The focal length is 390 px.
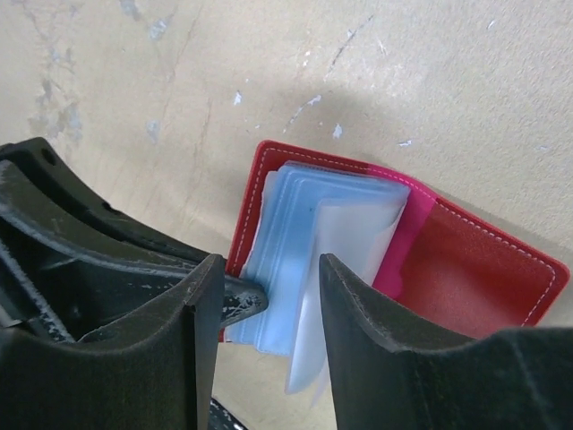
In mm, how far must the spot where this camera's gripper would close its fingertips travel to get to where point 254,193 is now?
33

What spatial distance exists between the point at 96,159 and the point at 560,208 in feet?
1.091

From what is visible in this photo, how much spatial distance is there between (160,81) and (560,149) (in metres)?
0.242

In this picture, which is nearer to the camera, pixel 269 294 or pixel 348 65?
pixel 269 294

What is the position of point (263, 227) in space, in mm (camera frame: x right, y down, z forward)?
(-10, 5, 167)

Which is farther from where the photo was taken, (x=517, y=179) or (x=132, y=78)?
(x=132, y=78)

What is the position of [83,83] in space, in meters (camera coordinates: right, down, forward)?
(-0.174, -0.112, 0.327)

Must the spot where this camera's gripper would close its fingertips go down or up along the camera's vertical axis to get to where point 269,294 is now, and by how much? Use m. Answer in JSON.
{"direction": "down", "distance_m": 0.019}

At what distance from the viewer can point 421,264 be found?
0.642ft

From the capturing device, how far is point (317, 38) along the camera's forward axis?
0.676ft

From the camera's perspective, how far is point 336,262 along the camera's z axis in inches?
5.12

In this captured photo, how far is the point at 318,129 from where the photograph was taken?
0.706 ft

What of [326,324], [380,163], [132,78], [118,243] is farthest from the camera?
[132,78]

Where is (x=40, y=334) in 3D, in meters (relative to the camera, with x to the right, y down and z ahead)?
(-0.091, 0.044, 0.139)

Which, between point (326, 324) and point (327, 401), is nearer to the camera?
point (326, 324)

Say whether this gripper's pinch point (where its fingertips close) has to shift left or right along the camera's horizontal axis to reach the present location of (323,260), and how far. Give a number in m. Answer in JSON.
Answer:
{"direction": "right", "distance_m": 0.019}

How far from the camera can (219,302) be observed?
12.9 cm

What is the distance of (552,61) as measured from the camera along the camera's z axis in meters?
0.155

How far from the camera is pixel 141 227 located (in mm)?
172

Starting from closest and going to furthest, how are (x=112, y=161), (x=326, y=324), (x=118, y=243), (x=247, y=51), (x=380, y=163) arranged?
(x=326, y=324) < (x=118, y=243) < (x=380, y=163) < (x=247, y=51) < (x=112, y=161)

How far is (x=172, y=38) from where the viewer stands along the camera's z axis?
0.262 m

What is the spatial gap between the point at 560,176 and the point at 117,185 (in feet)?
0.999

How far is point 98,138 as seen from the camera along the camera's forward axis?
32.9 centimetres

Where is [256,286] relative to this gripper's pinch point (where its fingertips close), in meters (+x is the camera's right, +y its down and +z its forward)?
(-0.008, 0.015, 0.027)

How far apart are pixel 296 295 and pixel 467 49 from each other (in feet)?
0.428

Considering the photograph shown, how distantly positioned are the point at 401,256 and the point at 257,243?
0.255ft

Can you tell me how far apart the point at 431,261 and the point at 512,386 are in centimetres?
16.7
